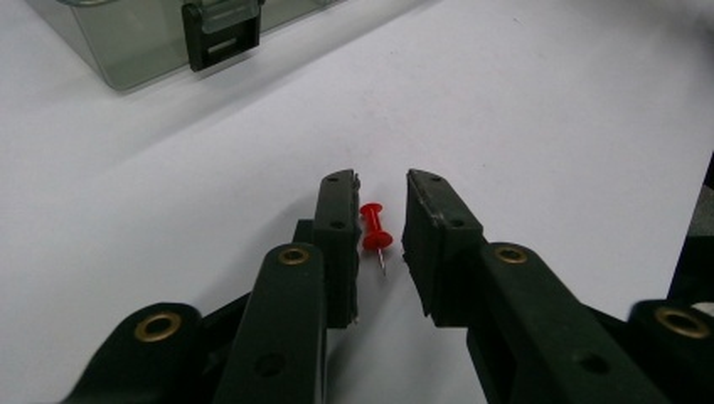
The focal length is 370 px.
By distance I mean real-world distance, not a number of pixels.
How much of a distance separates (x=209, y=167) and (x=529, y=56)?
0.168 metres

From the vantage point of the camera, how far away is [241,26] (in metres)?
0.124

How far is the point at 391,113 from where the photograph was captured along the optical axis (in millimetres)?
143

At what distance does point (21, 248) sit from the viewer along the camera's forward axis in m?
0.089

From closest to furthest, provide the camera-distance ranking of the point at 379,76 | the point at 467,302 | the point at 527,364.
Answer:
the point at 527,364, the point at 467,302, the point at 379,76

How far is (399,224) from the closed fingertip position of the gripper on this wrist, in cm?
1.0

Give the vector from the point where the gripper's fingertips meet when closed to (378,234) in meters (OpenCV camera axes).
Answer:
(-0.004, 0.008, -0.004)

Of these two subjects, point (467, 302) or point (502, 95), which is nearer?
point (467, 302)

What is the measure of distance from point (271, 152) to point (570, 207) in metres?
0.115

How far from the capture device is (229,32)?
0.123 m

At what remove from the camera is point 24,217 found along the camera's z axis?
0.303 feet

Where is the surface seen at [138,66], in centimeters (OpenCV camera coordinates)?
(-6.9, -4.3, 11.4)

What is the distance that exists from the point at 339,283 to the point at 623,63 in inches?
9.05

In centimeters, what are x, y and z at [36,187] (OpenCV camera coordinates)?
(-8.6, -0.4, 9.7)

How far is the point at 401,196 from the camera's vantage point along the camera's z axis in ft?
0.410

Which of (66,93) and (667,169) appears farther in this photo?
(667,169)

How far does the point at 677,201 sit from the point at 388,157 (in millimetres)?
136

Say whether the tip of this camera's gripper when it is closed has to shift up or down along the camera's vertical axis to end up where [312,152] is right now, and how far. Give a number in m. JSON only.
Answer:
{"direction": "up", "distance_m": 0.019}

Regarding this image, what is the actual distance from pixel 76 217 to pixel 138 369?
0.213 feet

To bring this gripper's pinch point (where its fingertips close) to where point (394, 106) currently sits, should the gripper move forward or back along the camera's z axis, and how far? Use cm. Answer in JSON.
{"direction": "forward", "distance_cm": 3.4}

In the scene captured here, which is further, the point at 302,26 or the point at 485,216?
the point at 302,26

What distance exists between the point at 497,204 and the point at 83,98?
0.143 m

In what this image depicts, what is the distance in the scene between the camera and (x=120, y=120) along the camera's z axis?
0.370 feet

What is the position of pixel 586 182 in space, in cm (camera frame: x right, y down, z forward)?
(9.6, -0.8, 15.3)

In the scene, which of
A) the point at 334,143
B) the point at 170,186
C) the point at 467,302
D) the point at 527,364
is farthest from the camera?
the point at 334,143

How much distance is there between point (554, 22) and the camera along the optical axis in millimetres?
214

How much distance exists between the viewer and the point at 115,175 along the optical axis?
10.4 cm
